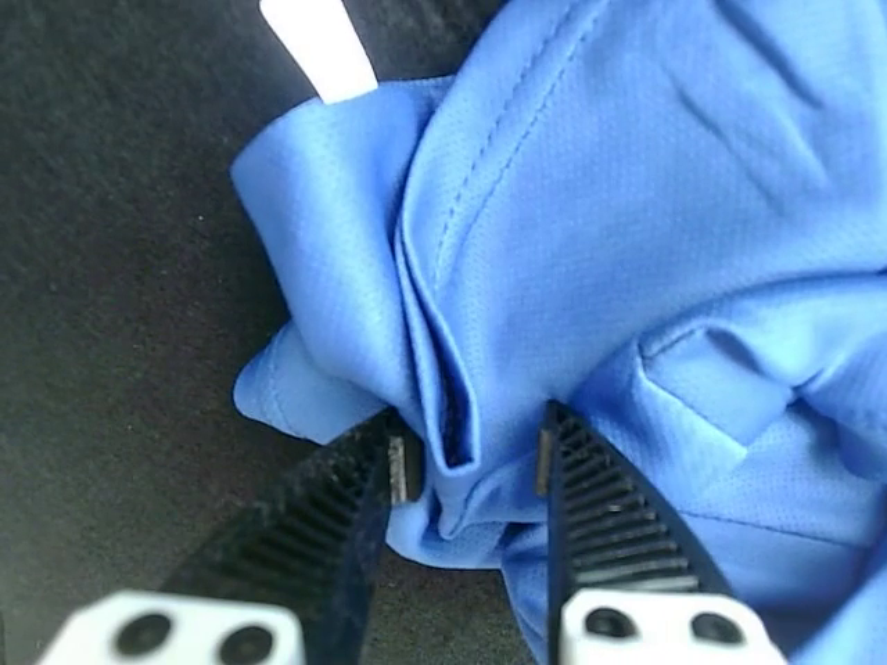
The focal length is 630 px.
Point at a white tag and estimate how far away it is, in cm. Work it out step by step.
Position in the image: (319, 49)
Edge pixels: (292, 56), (354, 27)
Span in the image = √((354 − 292)² + (56 − 27)²) = 68 px
Actual span ≈ 1.5 cm
Depth = focal length × actual span ÷ span in the image = 630 × 1.5 ÷ 68 = 13.9 cm
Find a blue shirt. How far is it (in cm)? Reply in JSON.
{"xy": [652, 207], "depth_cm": 12.3}
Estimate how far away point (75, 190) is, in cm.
15.1
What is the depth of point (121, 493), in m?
0.19
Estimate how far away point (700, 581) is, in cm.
8.4
